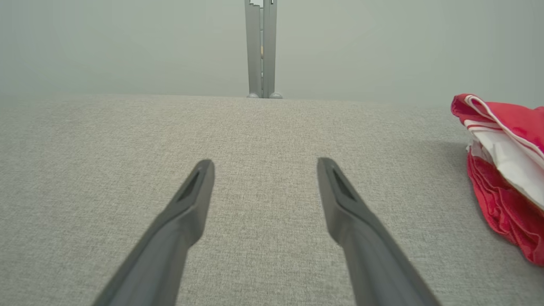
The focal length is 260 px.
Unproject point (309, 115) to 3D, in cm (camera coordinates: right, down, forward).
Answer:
(5.5, -5.5, 38.0)

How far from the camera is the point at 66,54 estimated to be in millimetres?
701

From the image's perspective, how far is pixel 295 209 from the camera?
0.763 ft

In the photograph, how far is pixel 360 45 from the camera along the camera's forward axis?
66.8cm

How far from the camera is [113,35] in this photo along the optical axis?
667mm

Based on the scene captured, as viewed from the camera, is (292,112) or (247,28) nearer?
(292,112)

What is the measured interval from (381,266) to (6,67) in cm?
111.3

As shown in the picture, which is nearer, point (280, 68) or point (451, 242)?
point (451, 242)

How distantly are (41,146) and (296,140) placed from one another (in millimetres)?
315

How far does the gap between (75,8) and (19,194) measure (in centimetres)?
63.2

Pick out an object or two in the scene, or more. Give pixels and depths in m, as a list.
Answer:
- garment (536, 168): 0.215 m

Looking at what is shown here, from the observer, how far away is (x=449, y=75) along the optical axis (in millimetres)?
700

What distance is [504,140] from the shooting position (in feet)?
0.774

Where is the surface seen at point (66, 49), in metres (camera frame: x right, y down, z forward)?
(-0.586, -0.296, 0.692)

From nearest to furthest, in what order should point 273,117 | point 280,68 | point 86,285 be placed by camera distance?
point 86,285 → point 273,117 → point 280,68

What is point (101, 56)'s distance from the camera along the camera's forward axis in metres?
0.701

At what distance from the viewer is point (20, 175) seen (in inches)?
10.17

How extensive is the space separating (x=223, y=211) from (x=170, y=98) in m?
0.296
